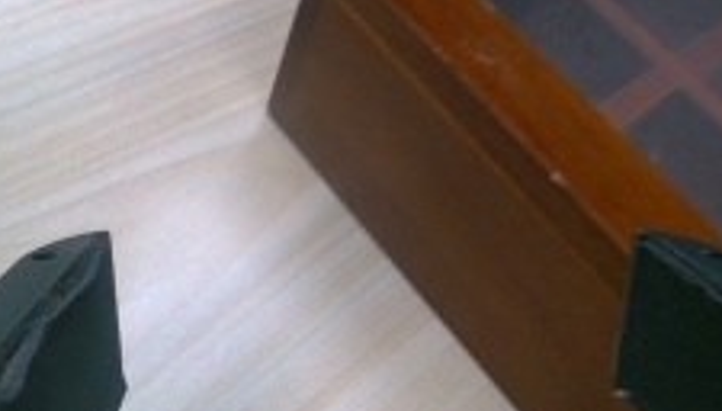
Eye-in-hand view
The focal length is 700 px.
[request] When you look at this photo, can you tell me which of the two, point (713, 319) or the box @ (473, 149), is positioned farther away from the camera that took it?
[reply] Of point (713, 319) and the box @ (473, 149), the more distant from the viewpoint is the box @ (473, 149).
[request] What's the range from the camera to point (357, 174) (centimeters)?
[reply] Point (357, 174) sits 18.2 cm from the camera.
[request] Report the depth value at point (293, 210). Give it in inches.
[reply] Measured from the camera, point (293, 210) is 7.3 in away.
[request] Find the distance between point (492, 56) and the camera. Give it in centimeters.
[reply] In this image, the depth of point (492, 56) is roughly 14.9 cm.
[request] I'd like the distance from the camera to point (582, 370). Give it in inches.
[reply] In camera coordinates, point (582, 370) has a depth of 6.0 in.
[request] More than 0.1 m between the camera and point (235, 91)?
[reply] yes
